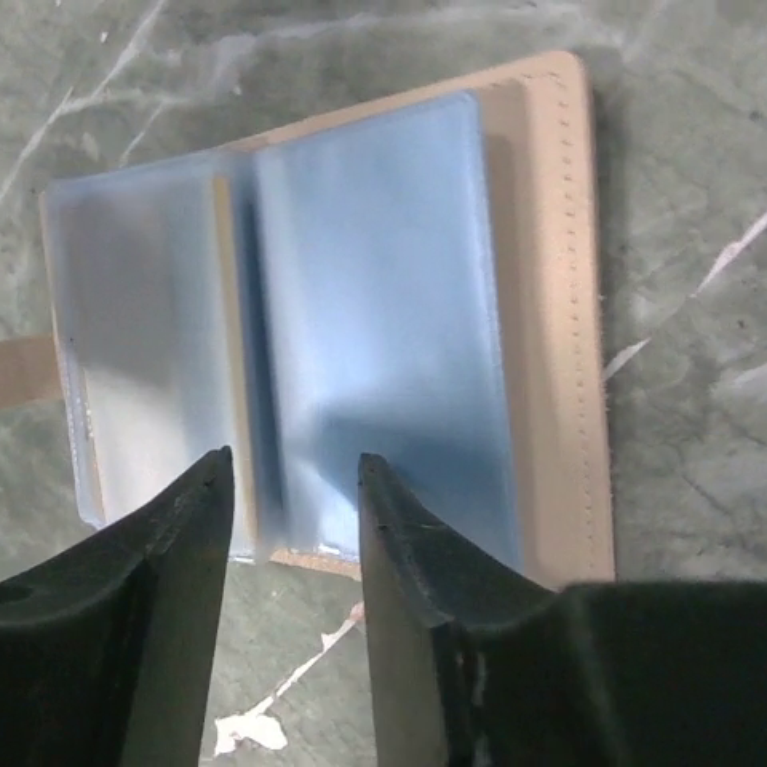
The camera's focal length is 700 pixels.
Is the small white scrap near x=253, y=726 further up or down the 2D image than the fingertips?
down
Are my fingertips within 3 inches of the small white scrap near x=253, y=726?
no
